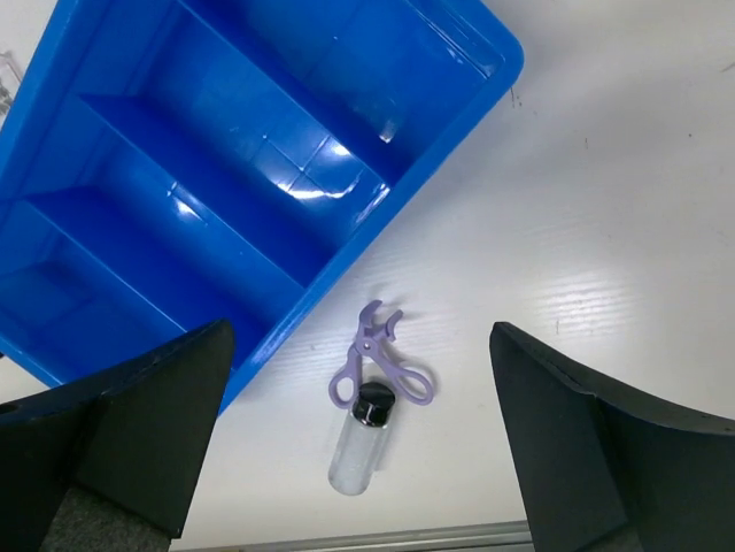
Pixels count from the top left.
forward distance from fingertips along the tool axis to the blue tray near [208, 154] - 7.1 in
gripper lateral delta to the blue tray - left by 4.4 in
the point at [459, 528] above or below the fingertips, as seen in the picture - below
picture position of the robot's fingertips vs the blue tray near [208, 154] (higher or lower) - lower
